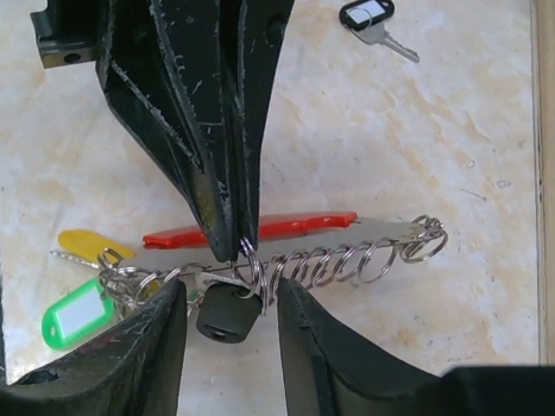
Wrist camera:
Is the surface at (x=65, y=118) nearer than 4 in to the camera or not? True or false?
False
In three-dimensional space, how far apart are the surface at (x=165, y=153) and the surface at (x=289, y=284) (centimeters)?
I'd say 7.3 cm.
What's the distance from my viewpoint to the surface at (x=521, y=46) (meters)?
0.369 m, roughly.
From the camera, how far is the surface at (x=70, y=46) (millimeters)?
159 mm from the camera.
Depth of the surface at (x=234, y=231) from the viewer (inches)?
6.3 in or so.
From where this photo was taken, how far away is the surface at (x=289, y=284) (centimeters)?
13.5 cm.
